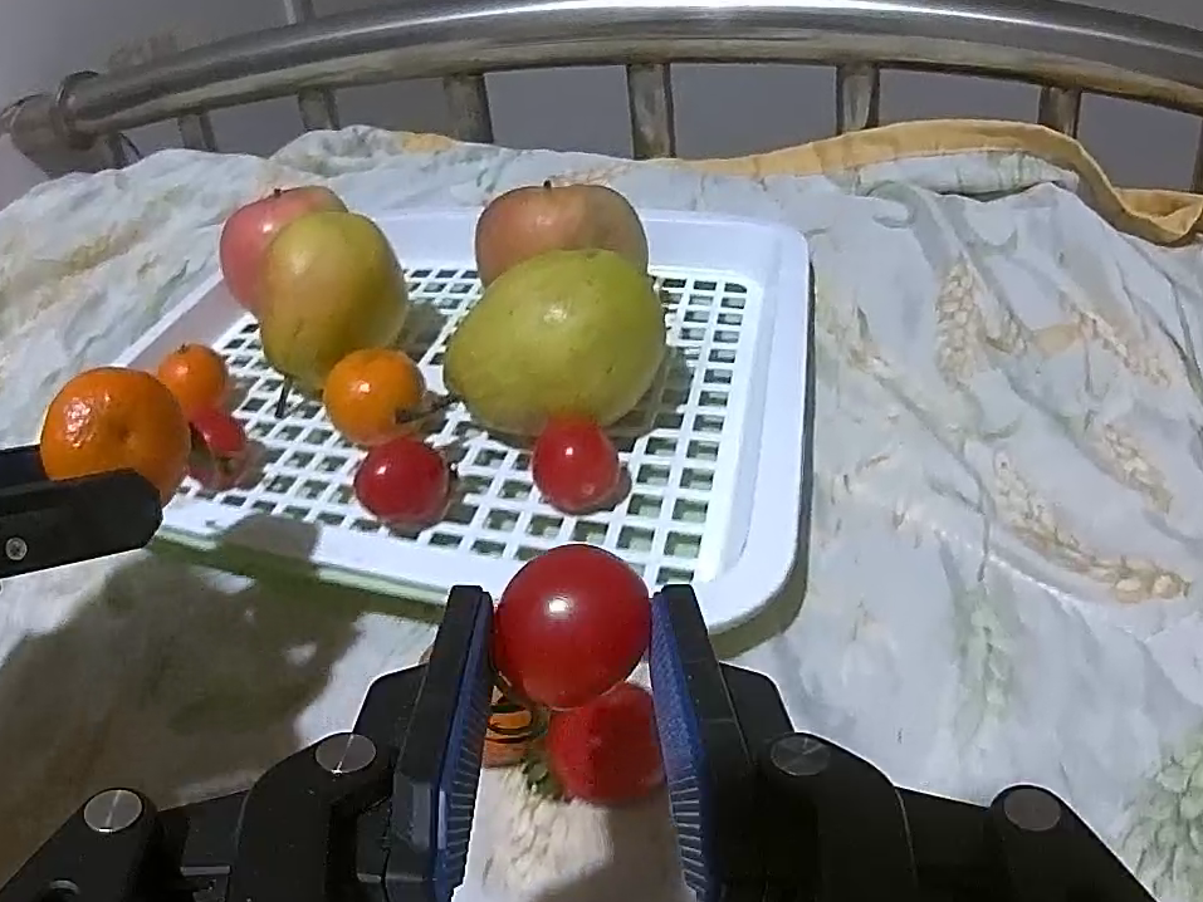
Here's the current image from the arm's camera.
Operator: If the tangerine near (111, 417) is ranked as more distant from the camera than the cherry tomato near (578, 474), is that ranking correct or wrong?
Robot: Wrong
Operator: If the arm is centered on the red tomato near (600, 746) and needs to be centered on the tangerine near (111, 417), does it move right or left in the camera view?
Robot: Left
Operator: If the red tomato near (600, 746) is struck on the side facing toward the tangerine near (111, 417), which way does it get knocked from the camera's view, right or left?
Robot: Right
